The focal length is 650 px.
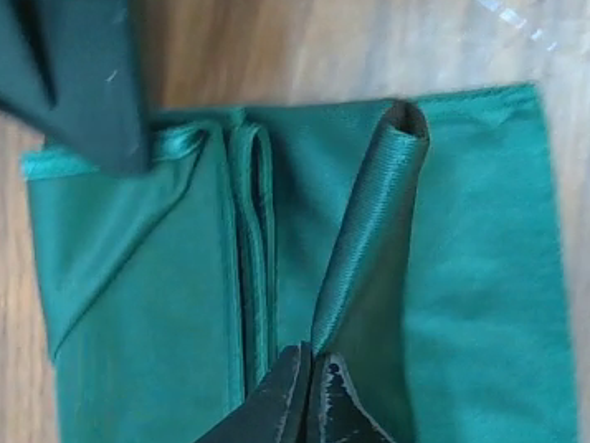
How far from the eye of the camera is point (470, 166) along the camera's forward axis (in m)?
0.18

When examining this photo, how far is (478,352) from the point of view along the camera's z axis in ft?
0.61

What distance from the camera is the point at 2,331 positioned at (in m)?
0.23

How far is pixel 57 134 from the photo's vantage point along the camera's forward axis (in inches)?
7.05

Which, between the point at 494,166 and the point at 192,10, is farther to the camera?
the point at 192,10

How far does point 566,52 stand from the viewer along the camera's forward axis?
0.17 m

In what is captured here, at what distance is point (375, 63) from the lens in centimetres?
18.7

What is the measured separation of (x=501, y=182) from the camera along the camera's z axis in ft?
0.59

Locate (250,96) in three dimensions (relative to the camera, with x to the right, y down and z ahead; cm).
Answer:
(-1.3, -3.7, 19.9)

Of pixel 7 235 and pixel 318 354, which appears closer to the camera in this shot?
pixel 318 354

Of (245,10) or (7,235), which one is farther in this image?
(7,235)

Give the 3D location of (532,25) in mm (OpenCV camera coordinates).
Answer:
(65, -54, 175)

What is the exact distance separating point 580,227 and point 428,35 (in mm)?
69

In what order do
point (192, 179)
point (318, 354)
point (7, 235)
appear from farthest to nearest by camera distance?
point (7, 235) > point (192, 179) > point (318, 354)

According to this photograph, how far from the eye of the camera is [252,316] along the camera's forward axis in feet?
0.65

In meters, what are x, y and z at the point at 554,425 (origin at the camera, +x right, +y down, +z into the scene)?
(0.076, 0.060, 0.181)

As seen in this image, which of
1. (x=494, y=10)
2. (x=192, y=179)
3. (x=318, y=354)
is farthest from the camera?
(x=192, y=179)

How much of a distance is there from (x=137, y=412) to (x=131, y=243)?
0.06 meters

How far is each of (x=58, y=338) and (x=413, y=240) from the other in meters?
0.12

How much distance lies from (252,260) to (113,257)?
44 mm

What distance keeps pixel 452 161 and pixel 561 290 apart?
0.159ft

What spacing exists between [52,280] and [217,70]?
0.275 ft

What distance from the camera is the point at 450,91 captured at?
18.2cm
